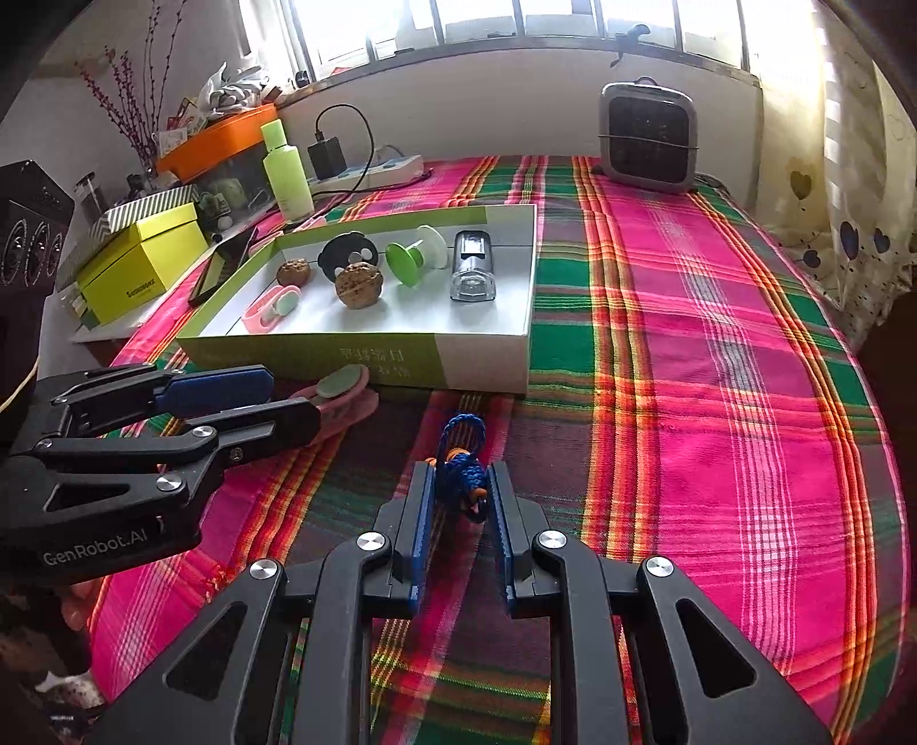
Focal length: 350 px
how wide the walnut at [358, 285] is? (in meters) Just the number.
0.031
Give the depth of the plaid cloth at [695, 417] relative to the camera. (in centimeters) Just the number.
13.4
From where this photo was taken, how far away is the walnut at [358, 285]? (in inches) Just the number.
8.3
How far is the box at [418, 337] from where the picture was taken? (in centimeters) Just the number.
14.4
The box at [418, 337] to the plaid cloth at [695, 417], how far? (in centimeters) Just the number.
12.9
